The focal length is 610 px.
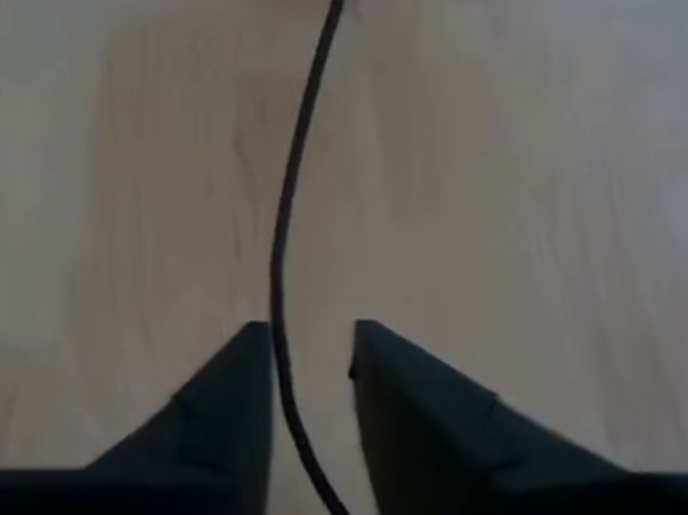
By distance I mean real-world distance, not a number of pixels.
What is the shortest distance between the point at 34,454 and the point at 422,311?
99 millimetres

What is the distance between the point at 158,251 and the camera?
0.157m

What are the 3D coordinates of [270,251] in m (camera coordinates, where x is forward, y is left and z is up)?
(0.162, 0.020, 0.002)

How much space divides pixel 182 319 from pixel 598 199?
0.123 meters

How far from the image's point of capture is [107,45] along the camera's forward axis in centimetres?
19.2

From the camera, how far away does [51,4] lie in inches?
7.81

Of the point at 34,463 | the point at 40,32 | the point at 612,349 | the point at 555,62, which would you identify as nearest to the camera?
the point at 34,463

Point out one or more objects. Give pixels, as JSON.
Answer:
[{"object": "cord", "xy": [284, 223]}]

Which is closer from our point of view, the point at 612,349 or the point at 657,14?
the point at 612,349

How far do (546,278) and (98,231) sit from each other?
0.395ft

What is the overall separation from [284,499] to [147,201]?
0.282 feet

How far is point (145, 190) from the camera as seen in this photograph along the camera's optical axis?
16.6cm

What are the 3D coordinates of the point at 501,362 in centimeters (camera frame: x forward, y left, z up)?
(15.6, -3.8, -2.6)

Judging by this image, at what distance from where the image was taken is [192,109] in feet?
0.601

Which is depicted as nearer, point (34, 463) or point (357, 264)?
point (34, 463)

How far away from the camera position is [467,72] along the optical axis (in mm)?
206

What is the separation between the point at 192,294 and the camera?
0.153 m

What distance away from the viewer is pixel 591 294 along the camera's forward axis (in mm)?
170
